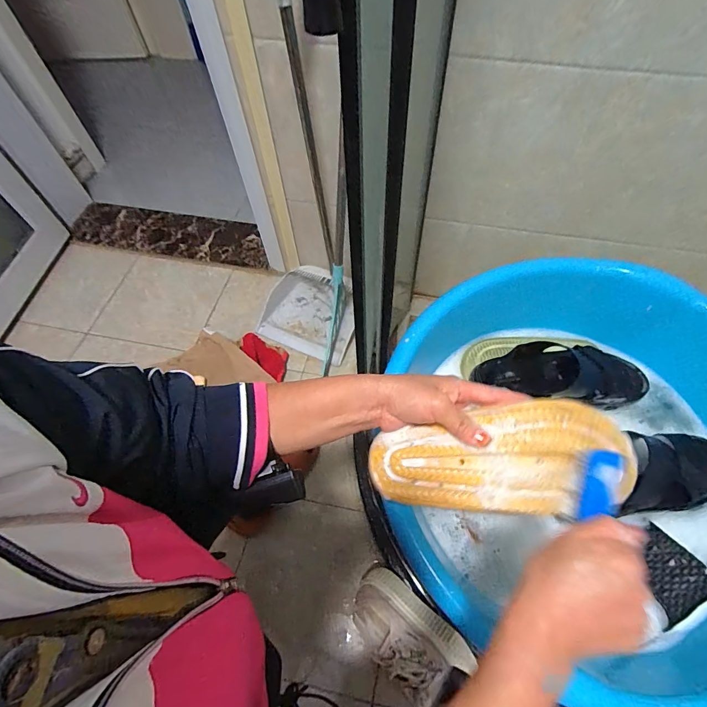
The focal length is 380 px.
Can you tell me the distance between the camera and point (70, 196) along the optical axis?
1.279m

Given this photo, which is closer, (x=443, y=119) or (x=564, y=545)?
(x=564, y=545)

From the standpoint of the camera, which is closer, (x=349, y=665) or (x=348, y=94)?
(x=348, y=94)

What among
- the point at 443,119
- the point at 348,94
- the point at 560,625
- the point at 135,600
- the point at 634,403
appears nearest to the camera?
the point at 135,600

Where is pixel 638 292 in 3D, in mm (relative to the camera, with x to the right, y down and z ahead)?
(449, -94, 593)

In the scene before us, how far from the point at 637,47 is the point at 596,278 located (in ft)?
1.063

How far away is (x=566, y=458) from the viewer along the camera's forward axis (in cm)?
32.7

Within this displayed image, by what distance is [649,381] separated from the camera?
24.56 inches

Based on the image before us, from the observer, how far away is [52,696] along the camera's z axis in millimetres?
151

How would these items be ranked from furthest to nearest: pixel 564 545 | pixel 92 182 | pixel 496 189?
pixel 92 182, pixel 496 189, pixel 564 545

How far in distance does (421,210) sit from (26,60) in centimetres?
132.5

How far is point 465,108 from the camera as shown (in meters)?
0.690

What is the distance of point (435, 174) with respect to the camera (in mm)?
789

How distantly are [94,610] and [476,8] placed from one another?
0.802m

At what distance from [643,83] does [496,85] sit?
0.217m

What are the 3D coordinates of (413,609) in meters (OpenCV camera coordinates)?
(0.099, 0.419, 0.594)

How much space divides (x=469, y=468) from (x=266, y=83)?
777 mm

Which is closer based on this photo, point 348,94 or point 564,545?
point 564,545

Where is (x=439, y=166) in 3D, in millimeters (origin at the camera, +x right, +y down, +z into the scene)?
(171, -363, 776)

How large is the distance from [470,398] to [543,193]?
60.9 centimetres

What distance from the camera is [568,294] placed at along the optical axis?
2.100ft

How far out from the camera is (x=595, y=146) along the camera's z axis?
691 millimetres

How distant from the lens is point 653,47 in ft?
1.851
